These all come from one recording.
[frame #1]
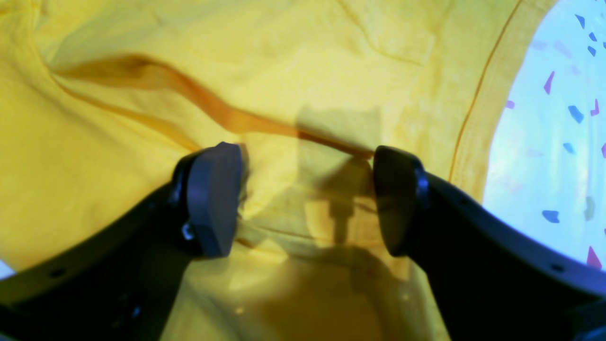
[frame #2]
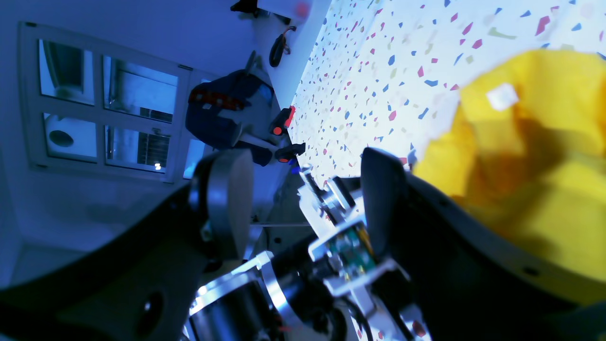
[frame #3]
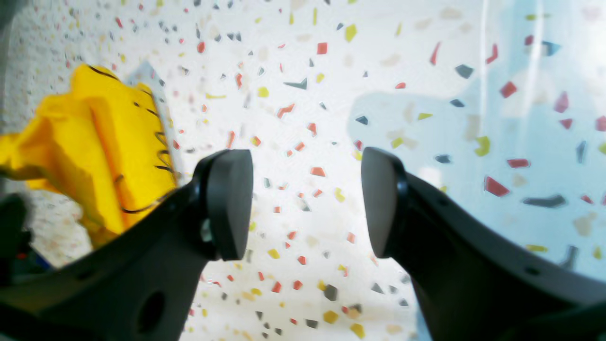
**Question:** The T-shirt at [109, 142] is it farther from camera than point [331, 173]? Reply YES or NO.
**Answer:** YES

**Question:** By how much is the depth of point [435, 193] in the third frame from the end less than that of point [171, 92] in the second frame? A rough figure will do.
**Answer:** 2464 millimeters

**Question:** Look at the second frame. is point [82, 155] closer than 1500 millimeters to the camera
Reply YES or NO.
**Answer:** NO

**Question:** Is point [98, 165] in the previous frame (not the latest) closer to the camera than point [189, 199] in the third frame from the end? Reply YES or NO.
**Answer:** NO

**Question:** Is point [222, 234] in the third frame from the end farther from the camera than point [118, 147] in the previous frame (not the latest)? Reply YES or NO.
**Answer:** NO

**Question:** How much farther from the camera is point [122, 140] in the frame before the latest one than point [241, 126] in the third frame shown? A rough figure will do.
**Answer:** 2399 millimeters

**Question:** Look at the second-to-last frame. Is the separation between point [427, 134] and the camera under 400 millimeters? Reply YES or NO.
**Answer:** YES

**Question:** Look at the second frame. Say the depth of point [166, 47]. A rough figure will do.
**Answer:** 2264 millimeters

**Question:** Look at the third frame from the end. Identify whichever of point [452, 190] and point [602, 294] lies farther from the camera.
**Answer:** Point [452, 190]

